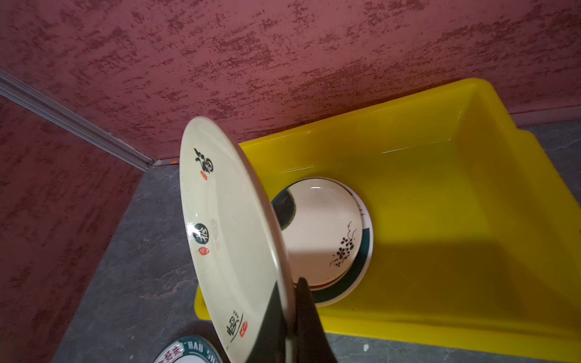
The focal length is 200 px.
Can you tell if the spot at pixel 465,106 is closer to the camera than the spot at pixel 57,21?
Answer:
yes
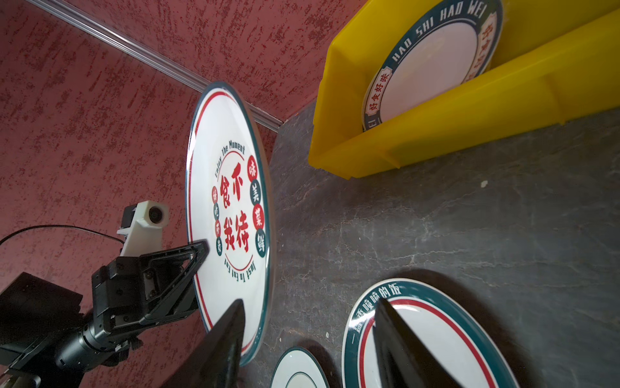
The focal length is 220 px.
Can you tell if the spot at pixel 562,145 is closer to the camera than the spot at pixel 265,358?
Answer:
yes
